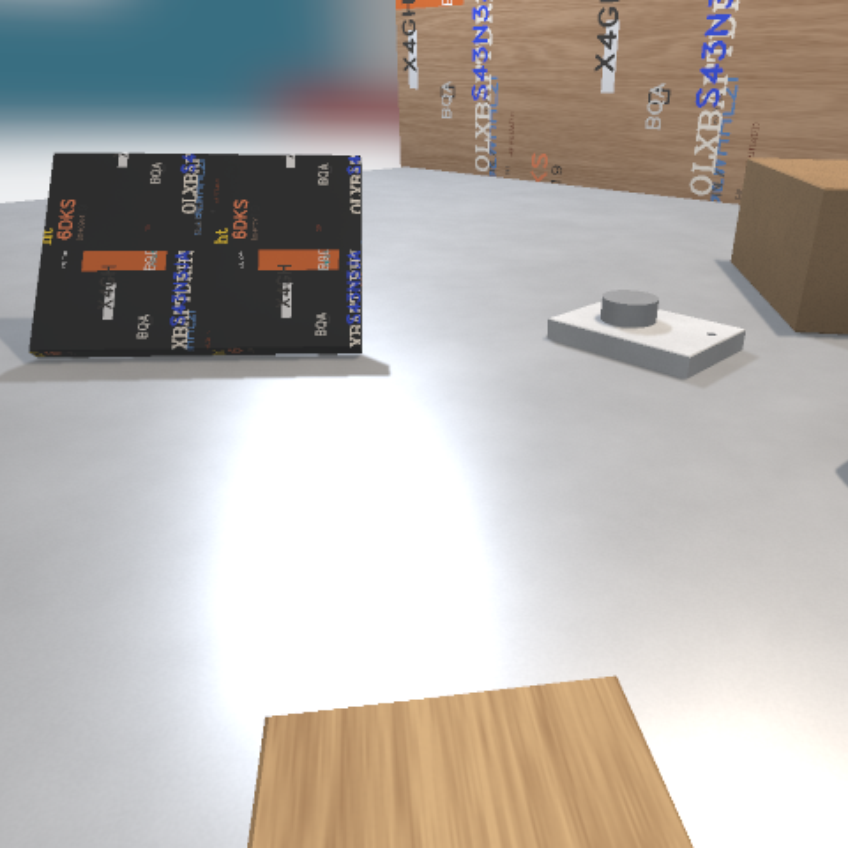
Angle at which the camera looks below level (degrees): 25°
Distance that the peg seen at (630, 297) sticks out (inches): 0.4 in
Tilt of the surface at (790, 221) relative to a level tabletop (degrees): 90°
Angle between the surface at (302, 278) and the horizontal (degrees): 50°
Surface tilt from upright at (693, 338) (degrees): 90°
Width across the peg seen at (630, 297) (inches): 1.0 in
